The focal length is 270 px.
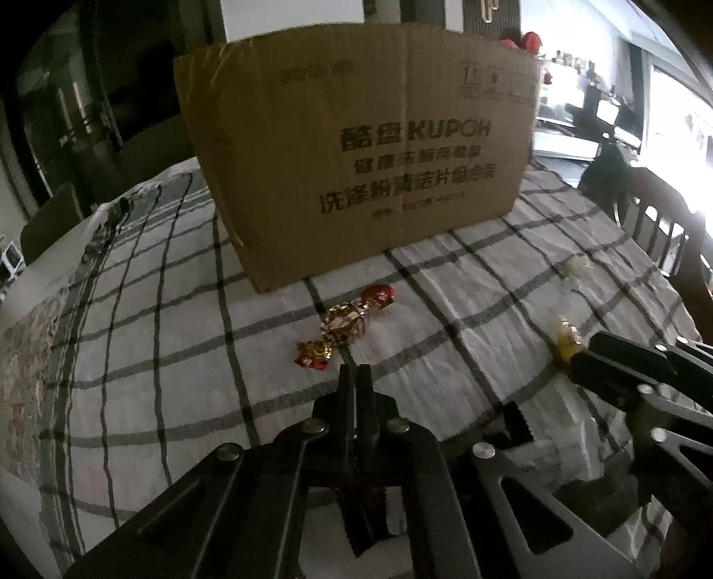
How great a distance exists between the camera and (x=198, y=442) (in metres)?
0.115

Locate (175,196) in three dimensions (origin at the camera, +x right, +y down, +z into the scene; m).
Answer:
(-0.260, -0.156, 0.318)

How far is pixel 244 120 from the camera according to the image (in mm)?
90

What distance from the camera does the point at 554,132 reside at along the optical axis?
1.699m

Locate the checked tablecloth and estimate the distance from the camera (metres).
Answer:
(155, 356), 0.152 metres

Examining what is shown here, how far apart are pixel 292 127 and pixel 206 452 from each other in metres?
0.164

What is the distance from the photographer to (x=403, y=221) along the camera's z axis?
175mm

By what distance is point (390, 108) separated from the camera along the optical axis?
4.31 inches

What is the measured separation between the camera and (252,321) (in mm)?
164

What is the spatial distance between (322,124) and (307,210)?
1.89 inches

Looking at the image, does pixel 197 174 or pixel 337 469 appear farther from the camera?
pixel 197 174

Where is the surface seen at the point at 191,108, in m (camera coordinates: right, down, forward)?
(-0.066, -0.079, 0.076)

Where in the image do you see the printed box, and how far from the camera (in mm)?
(357, 156), 126 mm

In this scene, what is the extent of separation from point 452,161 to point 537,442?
0.552 ft

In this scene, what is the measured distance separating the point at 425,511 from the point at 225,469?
0.167ft

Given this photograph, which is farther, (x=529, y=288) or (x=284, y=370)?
(x=529, y=288)

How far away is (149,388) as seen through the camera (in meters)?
0.136

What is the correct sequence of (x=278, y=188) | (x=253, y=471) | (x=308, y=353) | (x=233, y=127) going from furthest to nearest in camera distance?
1. (x=308, y=353)
2. (x=278, y=188)
3. (x=233, y=127)
4. (x=253, y=471)

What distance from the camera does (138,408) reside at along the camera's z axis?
0.416 ft
